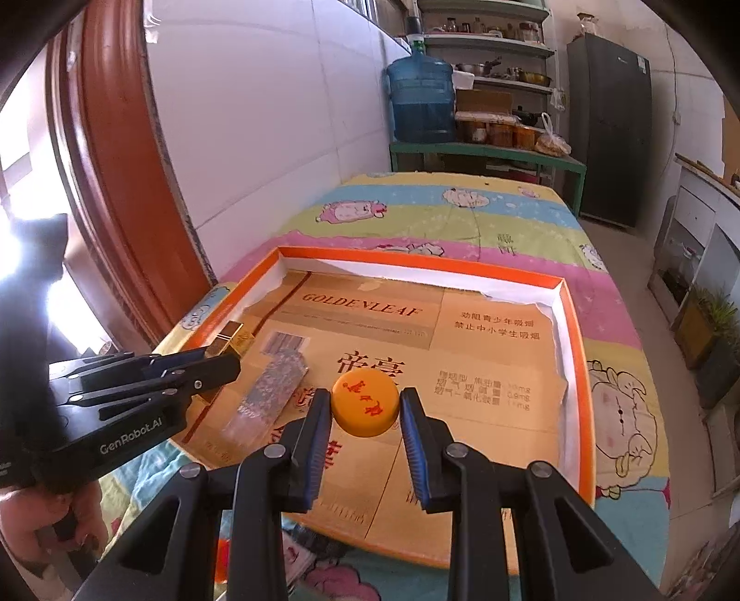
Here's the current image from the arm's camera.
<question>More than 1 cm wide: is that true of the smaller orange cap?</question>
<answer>Yes</answer>
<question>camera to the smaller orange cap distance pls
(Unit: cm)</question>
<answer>Around 11.0 cm</answer>
